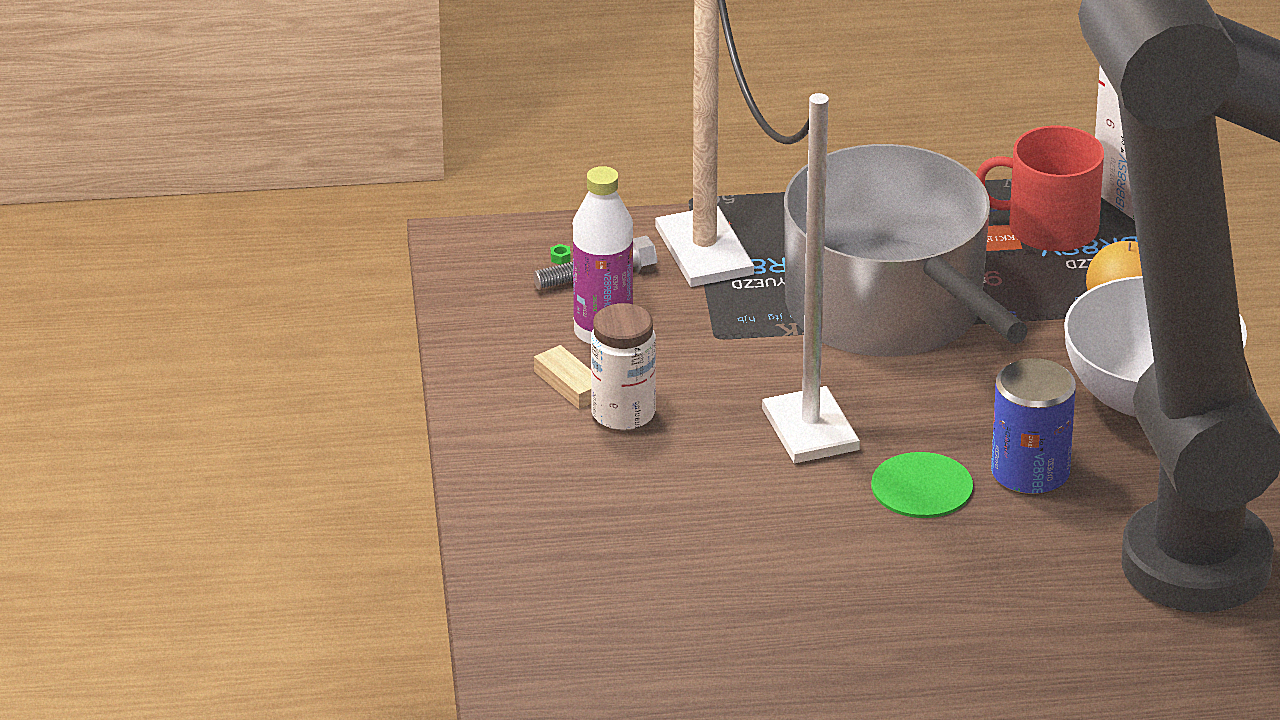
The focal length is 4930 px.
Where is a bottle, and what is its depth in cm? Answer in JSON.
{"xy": [601, 251], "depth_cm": 473.3}
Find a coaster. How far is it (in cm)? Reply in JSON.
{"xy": [922, 485], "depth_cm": 461.9}
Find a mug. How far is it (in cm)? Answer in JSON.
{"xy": [1052, 187], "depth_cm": 488.1}
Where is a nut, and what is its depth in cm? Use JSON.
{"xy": [560, 254], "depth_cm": 490.5}
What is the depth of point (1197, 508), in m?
4.44
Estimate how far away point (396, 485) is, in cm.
566.6
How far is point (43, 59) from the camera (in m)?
5.99
